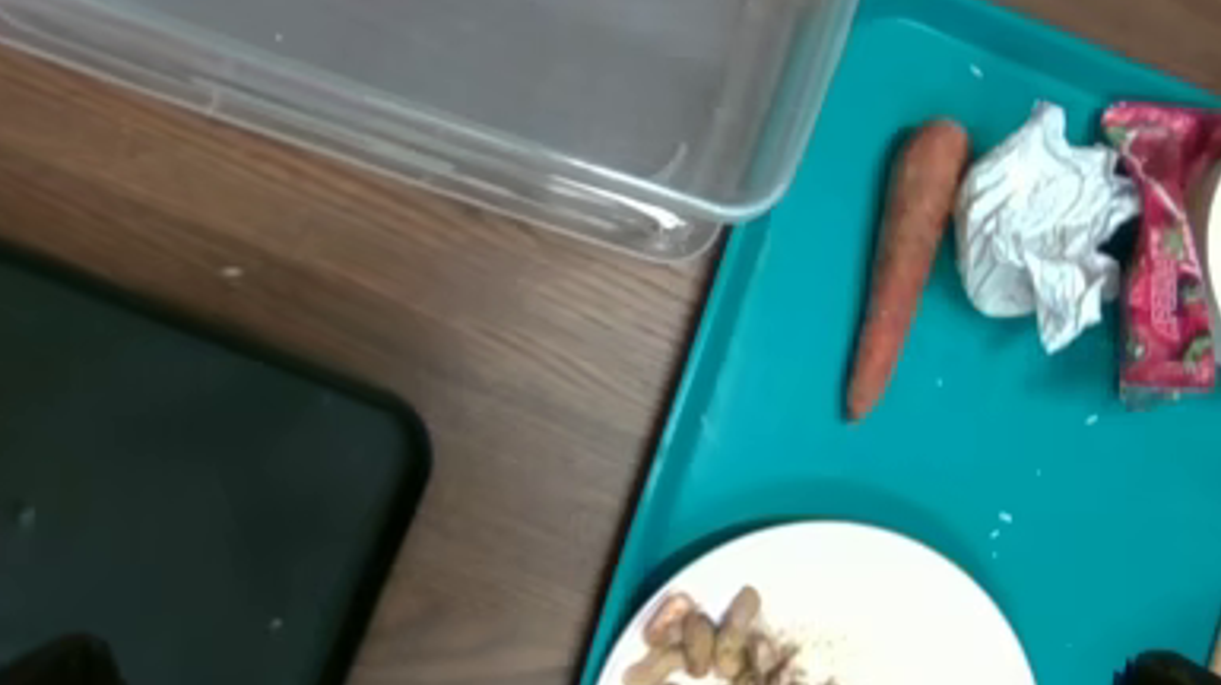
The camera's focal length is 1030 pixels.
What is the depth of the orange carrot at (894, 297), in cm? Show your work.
True span ≈ 12.1 cm
Edge pixels: (864, 413), (940, 122)
Span in the image = sqrt((940 - 864)^2 + (413 - 122)^2) = 301 px
Depth = focal length * true span / span in the image = 1030 * 12.1 / 301 = 41.4 cm
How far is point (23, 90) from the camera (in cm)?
38.6
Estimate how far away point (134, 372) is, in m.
0.385
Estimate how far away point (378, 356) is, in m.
0.402
